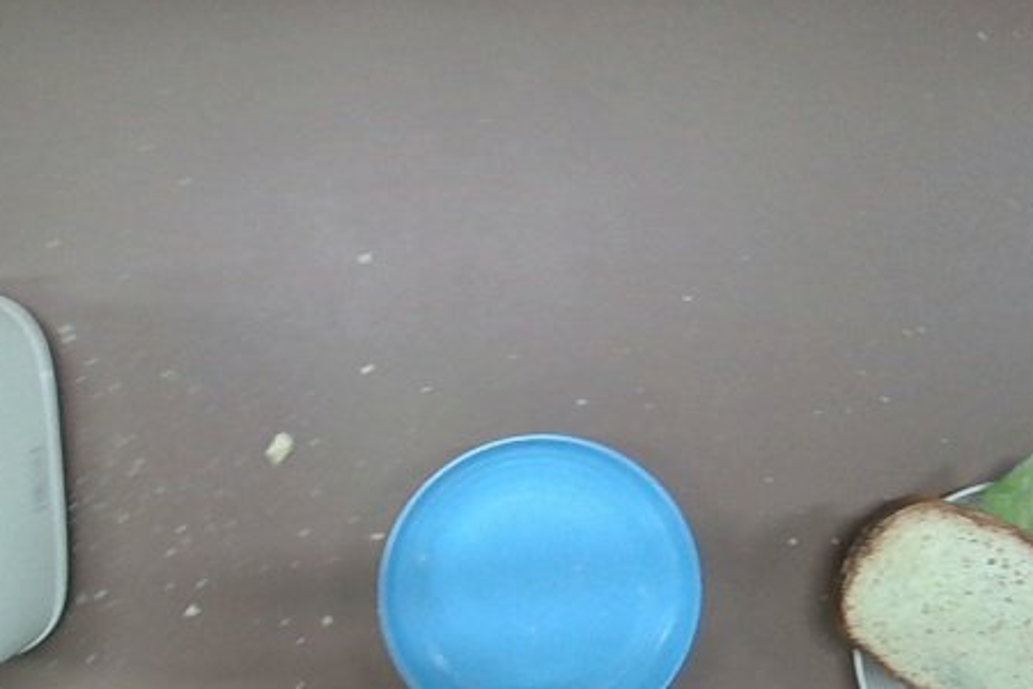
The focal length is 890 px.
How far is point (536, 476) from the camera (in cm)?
56.5
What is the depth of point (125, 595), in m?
0.585
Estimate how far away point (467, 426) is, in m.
0.571
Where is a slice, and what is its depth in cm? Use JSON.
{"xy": [974, 614], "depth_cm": 51.6}
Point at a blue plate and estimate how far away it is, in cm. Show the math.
Location: (540, 579)
Opposite edges: (379, 592), (698, 592)
Apparent span = 698 - 379 = 319 px
True span ≈ 20.1 cm
Distance from the camera = focal length * true span / apparent span = 890 * 20.1 / 319 = 56.1 cm
